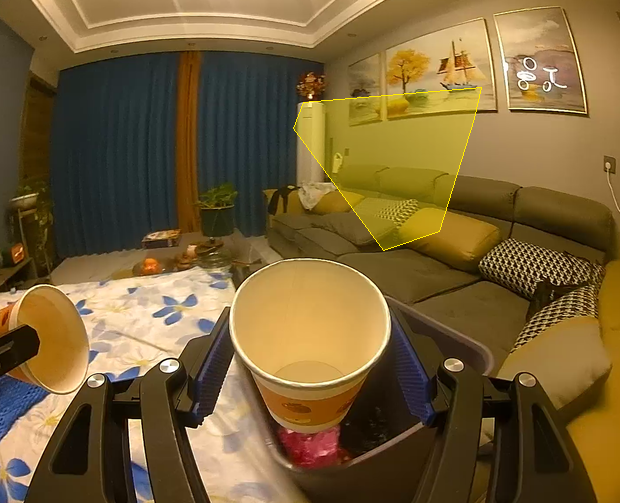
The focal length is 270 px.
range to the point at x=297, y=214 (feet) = 8.6
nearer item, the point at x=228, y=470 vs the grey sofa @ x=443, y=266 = point at x=228, y=470
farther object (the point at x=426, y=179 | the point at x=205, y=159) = point at x=205, y=159
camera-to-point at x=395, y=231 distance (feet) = 5.7
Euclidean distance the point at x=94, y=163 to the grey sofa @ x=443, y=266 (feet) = 11.4
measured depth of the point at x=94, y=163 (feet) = 7.4
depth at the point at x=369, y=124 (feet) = 8.4
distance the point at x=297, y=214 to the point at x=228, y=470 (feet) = 8.2
